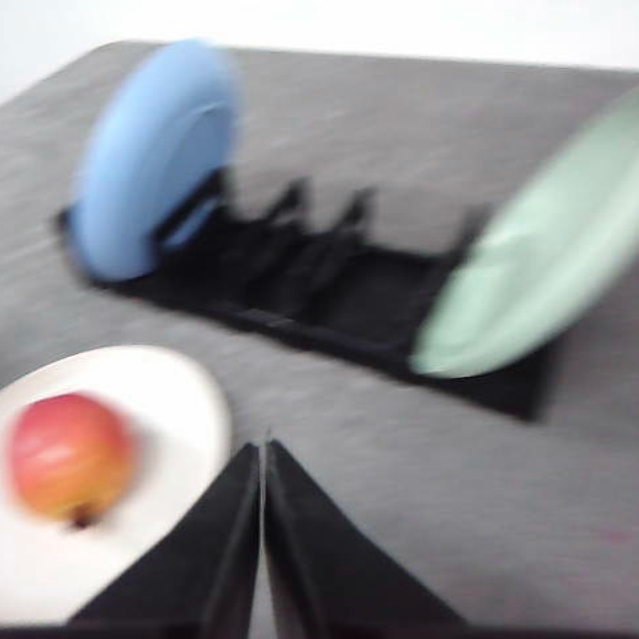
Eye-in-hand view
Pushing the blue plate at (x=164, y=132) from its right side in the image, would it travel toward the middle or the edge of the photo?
the edge
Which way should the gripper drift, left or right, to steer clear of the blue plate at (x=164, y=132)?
right
